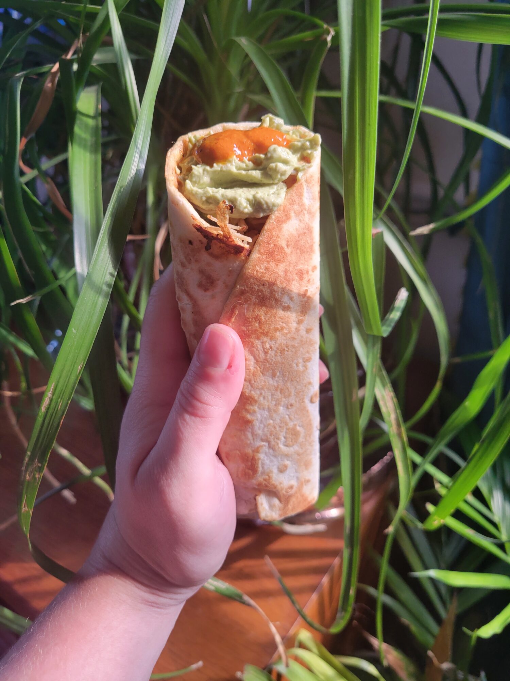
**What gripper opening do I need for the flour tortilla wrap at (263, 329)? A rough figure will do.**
58 millimetres

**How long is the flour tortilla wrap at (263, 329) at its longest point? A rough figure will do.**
175 millimetres

